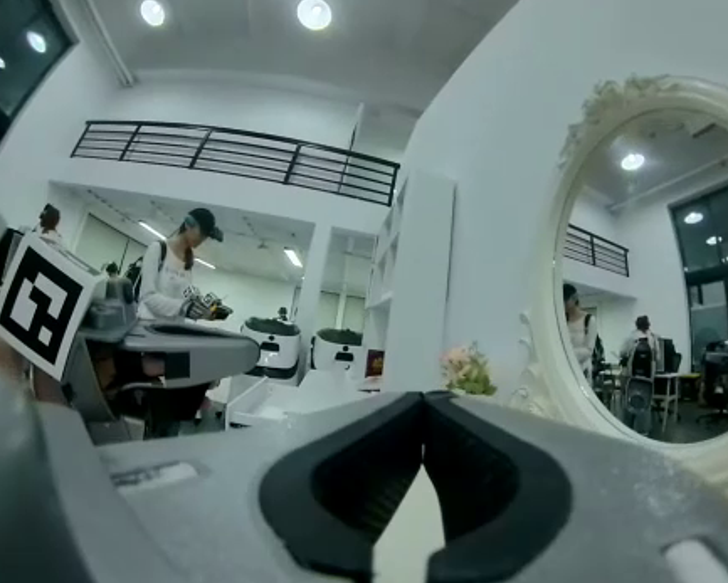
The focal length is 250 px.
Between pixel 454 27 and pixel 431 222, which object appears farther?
pixel 454 27

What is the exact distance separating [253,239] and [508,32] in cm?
430.4

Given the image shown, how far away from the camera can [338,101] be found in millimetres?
3966

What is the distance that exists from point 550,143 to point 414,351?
0.892 m

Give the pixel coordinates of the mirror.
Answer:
(691,288)

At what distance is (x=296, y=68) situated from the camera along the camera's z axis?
11.400 ft

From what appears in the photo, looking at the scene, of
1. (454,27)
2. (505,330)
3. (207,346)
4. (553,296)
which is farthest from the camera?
(454,27)

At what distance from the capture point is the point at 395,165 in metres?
3.451

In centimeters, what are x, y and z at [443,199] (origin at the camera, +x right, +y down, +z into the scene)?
(37.7, -45.4, 114.4)

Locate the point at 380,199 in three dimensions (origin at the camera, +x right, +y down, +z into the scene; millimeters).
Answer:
(208, -1312, 3467)

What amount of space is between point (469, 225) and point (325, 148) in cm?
327.8

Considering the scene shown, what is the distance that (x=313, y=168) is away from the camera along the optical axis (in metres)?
3.410

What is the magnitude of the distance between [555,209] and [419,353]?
0.761 m

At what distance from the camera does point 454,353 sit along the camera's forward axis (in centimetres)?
58.6

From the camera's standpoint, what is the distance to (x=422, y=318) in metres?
1.050

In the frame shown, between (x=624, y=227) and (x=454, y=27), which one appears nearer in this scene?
(x=624, y=227)

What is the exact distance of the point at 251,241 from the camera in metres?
4.249

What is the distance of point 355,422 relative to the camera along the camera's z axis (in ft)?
0.279
